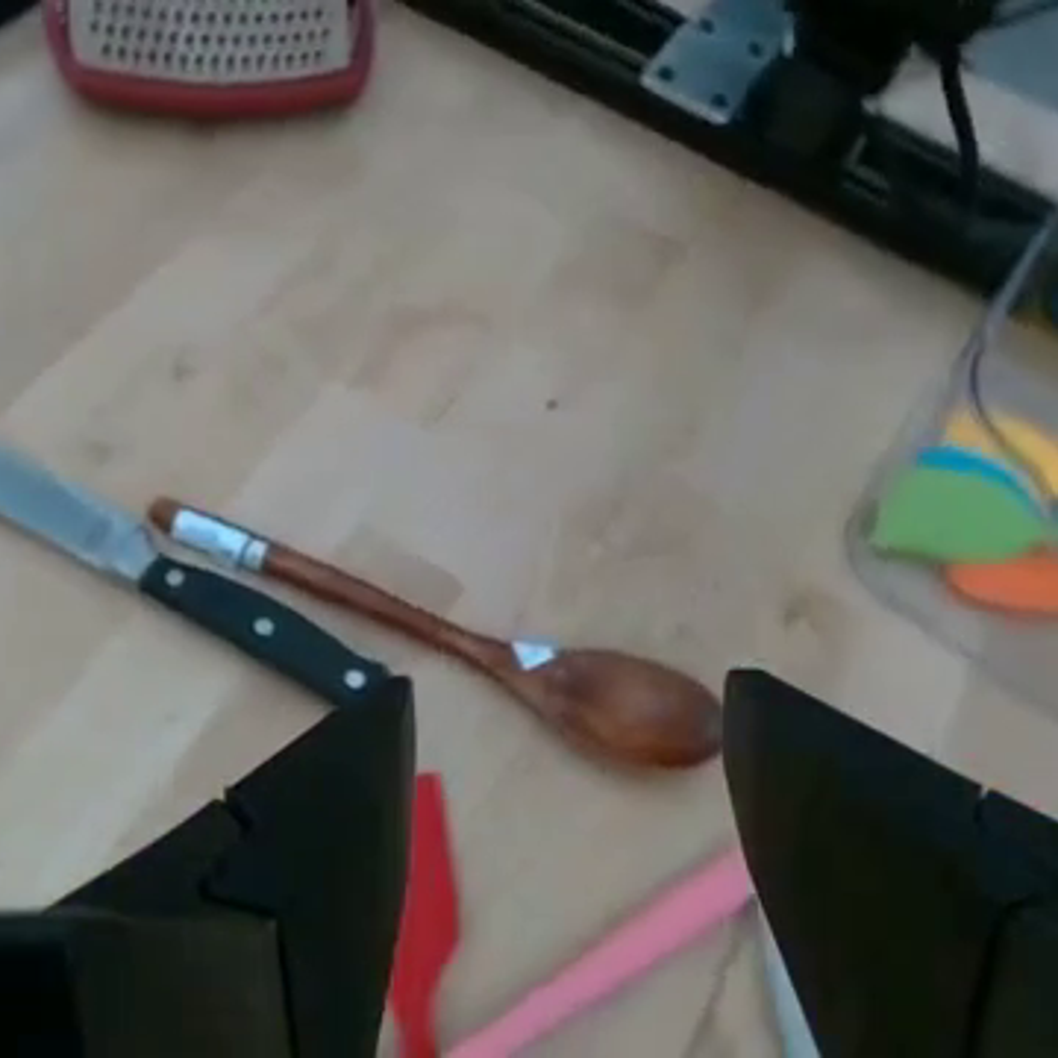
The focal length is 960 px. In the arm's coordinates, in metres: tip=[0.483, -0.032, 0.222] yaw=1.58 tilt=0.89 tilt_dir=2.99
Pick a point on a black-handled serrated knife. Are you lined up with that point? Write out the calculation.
Black-handled serrated knife: pixel (10, 486)
Where the gripper would land, going straight down: (371, 950)
Gap right in the picture ≈ -0.140 m
Gap up in the picture ≈ 0.151 m
Picture right, in the arm's axes = (cos(yaw), sin(yaw)) = (cos(1.58), sin(1.58)) = (-0.009, 1.000)
Picture up, in the arm's axes = (-sin(yaw), cos(yaw)) = (-1.000, -0.009)
Move = gap right × picture right + gap up × picture up = -0.140 × (-0.009, 1.000) + 0.151 × (-1.000, -0.009) = (-0.150, -0.141) m
New position = tip + move = (0.483, -0.032) + (-0.150, -0.141) = (0.333, -0.173) m
Distance to move = √((-0.150)² + (-0.141)²) = 0.206 m
Lined up (within 0.02 m)? 0.206 ≥ 0.02, so no
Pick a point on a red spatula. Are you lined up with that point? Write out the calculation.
Red spatula: pixel (427, 921)
Where the gripper would land, going straight down: (371, 950)
Gap right in the picture ≈ 0.017 m
Gap up in the picture ≈ 0.008 m
Picture right, in the arm's axes = (cos(yaw), sin(yaw)) = (cos(1.58), sin(1.58)) = (-0.009, 1.000)
Picture up, in the arm's axes = (-sin(yaw), cos(yaw)) = (-1.000, -0.009)
Move = gap right × picture right + gap up × picture up = 0.017 × (-0.009, 1.000) + 0.008 × (-1.000, -0.009) = (-0.008, 0.017) m
New position = tip + move = (0.483, -0.032) + (-0.008, 0.017) = (0.475, -0.015) m
Distance to move = √((-0.008)² + 0.017²) = 0.019 m
Lined up (within 0.02 m)? 0.019 < 0.02, so yes
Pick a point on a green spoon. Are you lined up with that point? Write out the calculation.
Green spoon: pixel (950, 512)
Where the gripper would land, going straight down: (371, 950)
Gap right in the picture ≈ 0.228 m
Gap up in the picture ≈ 0.169 m
Picture right, in the arm's axes = (cos(yaw), sin(yaw)) = (cos(1.58), sin(1.58)) = (-0.009, 1.000)
Picture up, in the arm's axes = (-sin(yaw), cos(yaw)) = (-1.000, -0.009)
Move = gap right × picture right + gap up × picture up = 0.228 × (-0.009, 1.000) + 0.169 × (-1.000, -0.009) = (-0.171, 0.226) m
New position = tip + move = (0.483, -0.032) + (-0.171, 0.226) = (0.312, 0.194) m
Distance to move = √((-0.171)² + 0.226²) = 0.283 m
Lined up (within 0.02 m)? 0.283 ≥ 0.02, so no
